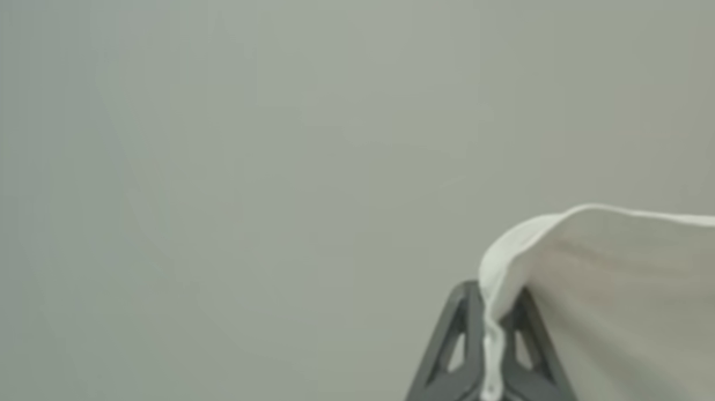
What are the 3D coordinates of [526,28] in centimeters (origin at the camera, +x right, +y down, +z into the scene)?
(12.8, -13.1, 42.3)

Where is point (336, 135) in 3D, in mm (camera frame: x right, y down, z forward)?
(-14, -49, 445)

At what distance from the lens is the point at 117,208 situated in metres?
0.48

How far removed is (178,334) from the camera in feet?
1.52

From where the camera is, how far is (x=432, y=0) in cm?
43.7

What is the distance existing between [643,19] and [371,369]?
34.3 centimetres

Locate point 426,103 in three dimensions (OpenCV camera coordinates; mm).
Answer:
(53, -74, 434)

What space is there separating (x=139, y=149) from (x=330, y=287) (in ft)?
0.59

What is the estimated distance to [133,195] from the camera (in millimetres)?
476

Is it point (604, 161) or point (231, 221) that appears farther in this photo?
point (231, 221)

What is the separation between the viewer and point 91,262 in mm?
481

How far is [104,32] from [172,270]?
0.628ft

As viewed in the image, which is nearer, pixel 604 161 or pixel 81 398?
pixel 604 161

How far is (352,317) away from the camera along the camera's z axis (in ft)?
1.45

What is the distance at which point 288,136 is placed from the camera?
0.45 metres

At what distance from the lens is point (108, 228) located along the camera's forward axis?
0.48 m

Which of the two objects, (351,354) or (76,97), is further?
(76,97)

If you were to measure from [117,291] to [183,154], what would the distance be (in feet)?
0.40

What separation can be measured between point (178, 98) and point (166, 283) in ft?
0.47

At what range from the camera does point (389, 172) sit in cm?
43.7

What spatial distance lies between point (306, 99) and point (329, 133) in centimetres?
3.1
